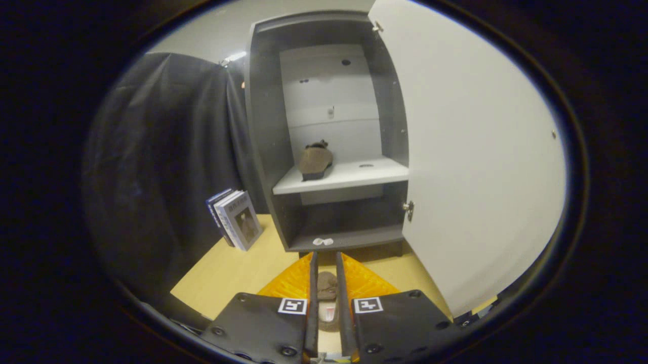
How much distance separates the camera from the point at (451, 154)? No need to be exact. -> 21 centimetres
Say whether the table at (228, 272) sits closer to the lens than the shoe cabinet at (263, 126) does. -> nope
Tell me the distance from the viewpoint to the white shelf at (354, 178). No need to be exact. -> 40 centimetres
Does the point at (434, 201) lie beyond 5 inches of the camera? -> yep
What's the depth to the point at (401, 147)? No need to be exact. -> 43 centimetres
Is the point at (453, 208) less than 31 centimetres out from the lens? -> yep
